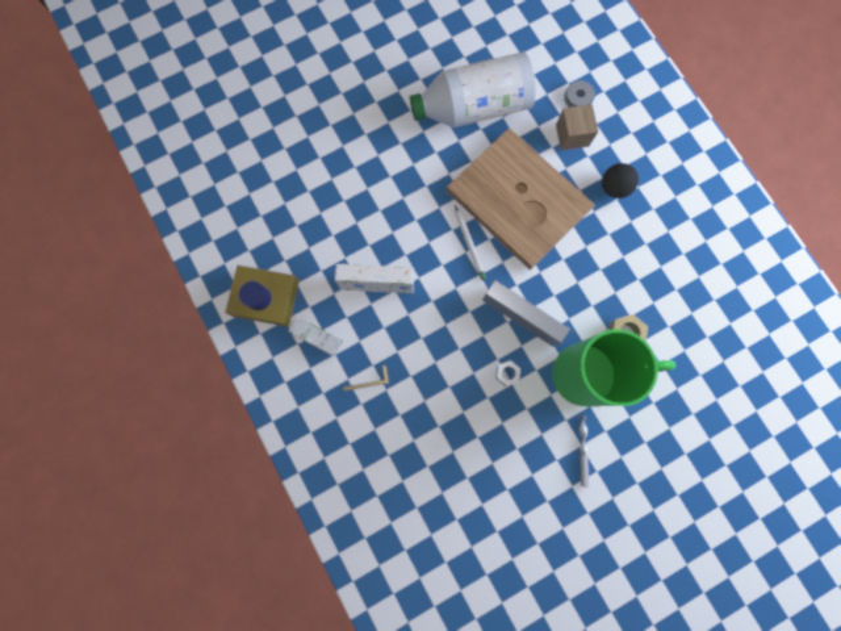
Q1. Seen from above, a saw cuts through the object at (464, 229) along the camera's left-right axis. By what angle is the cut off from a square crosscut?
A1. Around 19 deg

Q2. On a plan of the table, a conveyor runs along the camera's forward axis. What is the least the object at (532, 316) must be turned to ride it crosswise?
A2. Around 34 deg

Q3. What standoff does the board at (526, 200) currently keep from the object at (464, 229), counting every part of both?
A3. Around 0.2 inches

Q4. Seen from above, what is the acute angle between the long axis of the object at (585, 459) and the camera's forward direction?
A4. Around 2 deg

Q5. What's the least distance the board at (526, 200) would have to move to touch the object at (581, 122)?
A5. Around 1.2 inches

